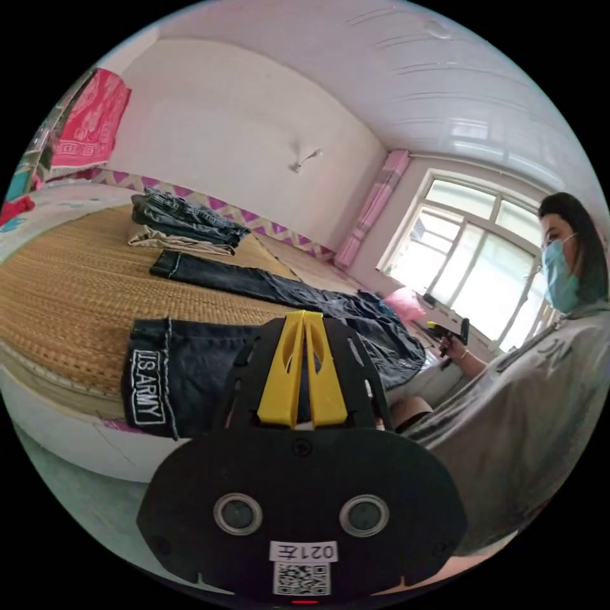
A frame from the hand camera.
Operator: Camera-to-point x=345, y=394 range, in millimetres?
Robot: Roughly 69 mm from the viewpoint.
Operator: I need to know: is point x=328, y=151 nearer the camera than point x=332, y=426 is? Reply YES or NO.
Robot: NO
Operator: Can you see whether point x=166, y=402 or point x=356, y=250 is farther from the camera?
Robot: The more distant is point x=356, y=250.
